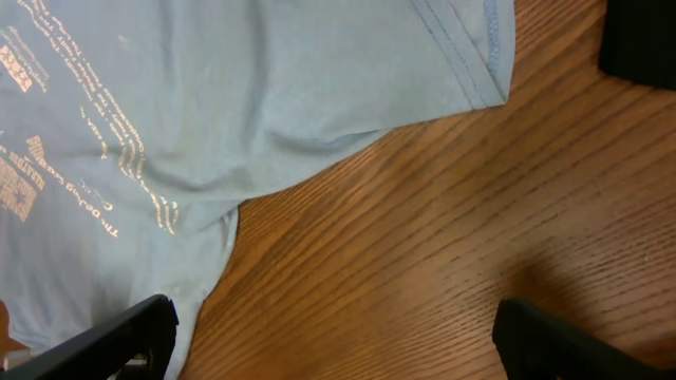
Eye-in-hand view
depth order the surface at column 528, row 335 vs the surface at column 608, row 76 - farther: The surface at column 608, row 76.
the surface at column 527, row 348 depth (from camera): 0.081 metres.
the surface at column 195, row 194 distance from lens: 0.275 metres.
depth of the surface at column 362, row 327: 0.266 metres.
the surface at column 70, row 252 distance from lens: 0.354 metres.
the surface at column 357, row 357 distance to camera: 0.276 metres.
